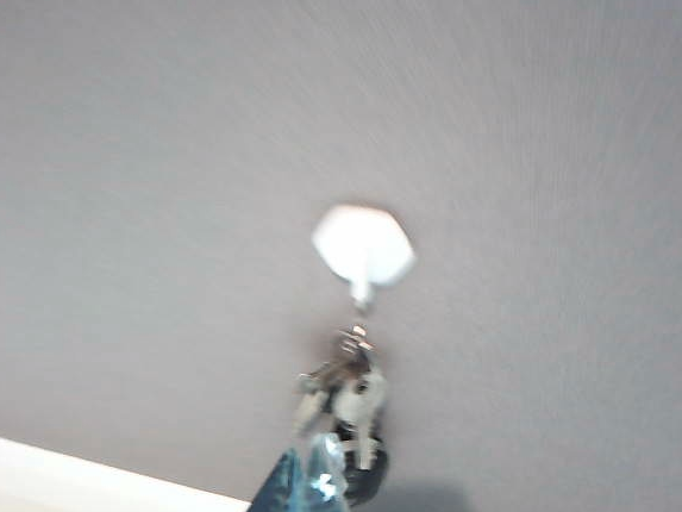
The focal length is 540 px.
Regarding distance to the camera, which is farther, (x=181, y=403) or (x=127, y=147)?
(x=181, y=403)

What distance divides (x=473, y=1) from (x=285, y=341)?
148 mm

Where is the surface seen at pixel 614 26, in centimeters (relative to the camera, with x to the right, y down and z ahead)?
(5.9, -5.0, 11.5)

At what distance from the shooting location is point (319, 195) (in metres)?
0.166

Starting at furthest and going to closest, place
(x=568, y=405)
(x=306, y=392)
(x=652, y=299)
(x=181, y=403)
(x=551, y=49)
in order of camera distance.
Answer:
(x=181, y=403)
(x=306, y=392)
(x=568, y=405)
(x=652, y=299)
(x=551, y=49)

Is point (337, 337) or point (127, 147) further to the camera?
point (337, 337)

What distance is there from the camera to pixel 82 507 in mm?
356

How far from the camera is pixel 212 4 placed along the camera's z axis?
131mm

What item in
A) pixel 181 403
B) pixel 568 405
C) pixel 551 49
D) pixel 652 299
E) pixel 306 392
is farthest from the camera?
pixel 181 403

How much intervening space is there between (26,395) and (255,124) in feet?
0.807

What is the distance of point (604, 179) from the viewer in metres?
0.141

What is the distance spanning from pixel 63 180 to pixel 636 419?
0.226 metres

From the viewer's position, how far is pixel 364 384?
230 millimetres

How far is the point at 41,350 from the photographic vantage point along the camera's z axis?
0.883ft

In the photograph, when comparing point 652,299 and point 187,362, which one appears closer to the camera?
point 652,299

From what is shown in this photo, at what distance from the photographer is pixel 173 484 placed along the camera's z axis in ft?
1.174

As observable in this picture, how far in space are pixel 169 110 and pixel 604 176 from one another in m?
0.121

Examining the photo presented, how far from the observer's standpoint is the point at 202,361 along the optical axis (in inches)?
9.67

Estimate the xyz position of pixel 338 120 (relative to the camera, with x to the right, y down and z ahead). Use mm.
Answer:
(-1, -37, 147)

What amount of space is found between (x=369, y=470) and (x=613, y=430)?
11.0 cm

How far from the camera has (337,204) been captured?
0.167 meters

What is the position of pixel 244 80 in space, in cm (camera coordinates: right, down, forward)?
(-2.6, -4.7, 14.4)

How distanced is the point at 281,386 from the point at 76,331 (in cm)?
9.6
